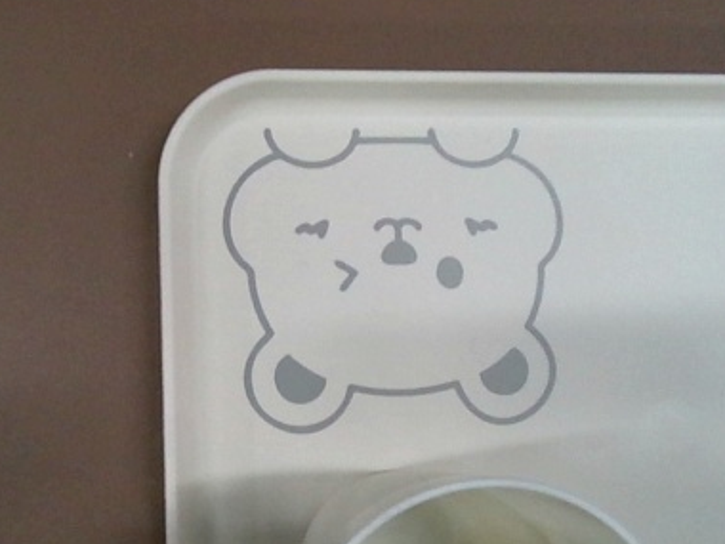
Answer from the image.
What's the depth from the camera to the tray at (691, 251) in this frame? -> 9.6 inches.
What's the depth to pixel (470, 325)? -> 8.9 inches.
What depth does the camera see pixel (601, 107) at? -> 9.5 inches.
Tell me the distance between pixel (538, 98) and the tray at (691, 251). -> 2.7 inches.
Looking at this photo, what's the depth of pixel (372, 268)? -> 8.8 inches.
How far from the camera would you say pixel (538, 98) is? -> 9.3 inches.
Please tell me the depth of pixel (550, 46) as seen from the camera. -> 9.7 inches.
